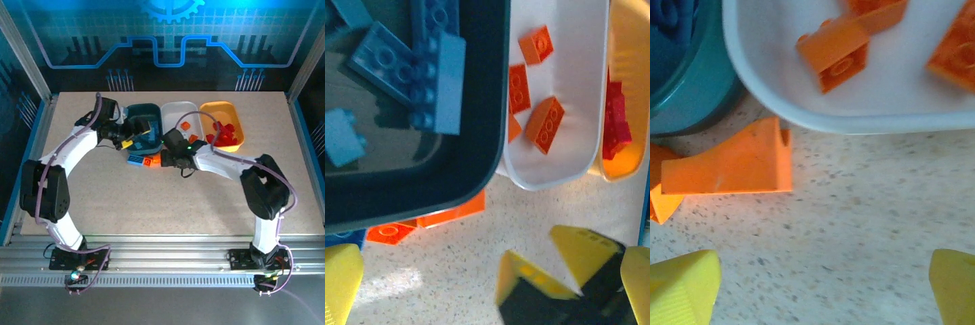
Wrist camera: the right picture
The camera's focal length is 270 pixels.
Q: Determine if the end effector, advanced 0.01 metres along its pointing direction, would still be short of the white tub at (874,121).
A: yes
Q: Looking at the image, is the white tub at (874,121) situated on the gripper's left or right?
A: right
